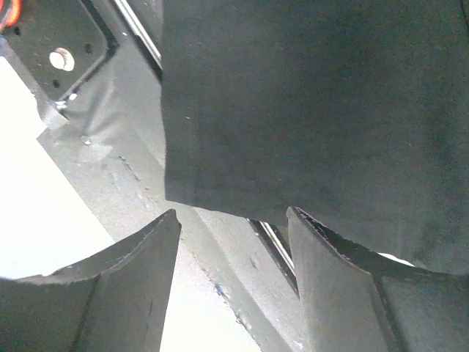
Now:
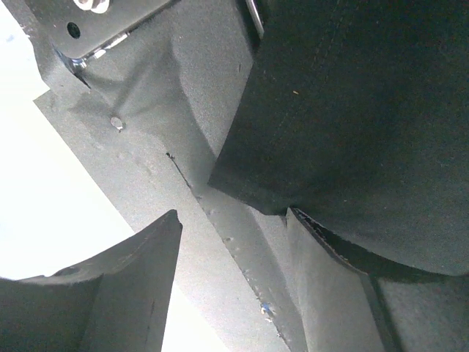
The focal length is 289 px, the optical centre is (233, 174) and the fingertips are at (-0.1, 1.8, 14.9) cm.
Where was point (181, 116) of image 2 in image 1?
[125, 128]
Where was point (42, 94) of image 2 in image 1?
[42, 132]
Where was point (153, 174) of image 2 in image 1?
[113, 175]
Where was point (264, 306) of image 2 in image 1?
[218, 288]
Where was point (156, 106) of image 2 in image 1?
[109, 124]
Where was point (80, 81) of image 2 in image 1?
[63, 117]
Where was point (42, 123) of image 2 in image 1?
[41, 154]
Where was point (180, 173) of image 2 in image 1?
[130, 170]
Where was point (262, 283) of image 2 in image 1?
[210, 263]
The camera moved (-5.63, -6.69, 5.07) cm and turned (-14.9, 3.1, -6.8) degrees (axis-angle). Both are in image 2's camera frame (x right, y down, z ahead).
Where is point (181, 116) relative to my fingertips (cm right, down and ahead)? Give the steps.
In image 1: (125, 128)
Lens distortion: small
Without the rotation = (125, 128) rotated by (14.9, -3.1, 6.8) degrees = (108, 28)
Parallax in y = 28 - 116 = -88 px
Pixels from centre = 28 - 174 = -146 px
Depth = (focal length * move down - pixels from centre * move ahead) / parallax = (289 * (-6.69) - (-146) * 5.07) / (-88) = (-1933.41 - (-740.22)) / (-88) = -1193.19 / (-88) = 13.6 cm
Right of the camera = (x - centre x) * depth / focal length = (181 - 233) * 13.6 / 289 = -2.4 cm
Down from the camera = (y - centre y) * depth / focal length = (116 - 174) * 13.6 / 289 = -2.7 cm
Offset = (right, down, depth) - fingertips = (-2.4, -2.7, 13.6) - (-0.1, 1.8, 14.9) = (-2.3, -4.5, -1.3) cm
Would the fingertips close on that exact spot? no
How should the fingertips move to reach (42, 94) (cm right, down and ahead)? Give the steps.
In image 1: (42, 132)
Lens distortion: small
Without the rotation = (42, 132) rotated by (14.9, -3.1, 6.8) degrees = (12, 20)
Parallax in y = 20 - 94 = -74 px
Pixels from centre = 20 - 174 = -154 px
Depth = (focal length * move down - pixels from centre * move ahead) / parallax = (289 * (-6.69) - (-154) * 5.07) / (-74) = (-1933.41 - (-780.78)) / (-74) = -1152.63 / (-74) = 15.6 cm
Right of the camera = (x - centre x) * depth / focal length = (42 - 233) * 15.6 / 289 = -10.3 cm
Down from the camera = (y - centre y) * depth / focal length = (94 - 174) * 15.6 / 289 = -4.3 cm
Offset = (right, down, depth) - fingertips = (-10.3, -4.3, 15.6) - (-0.1, 1.8, 14.9) = (-10.2, -6.1, 0.7) cm
Would the fingertips close on that exact spot? no
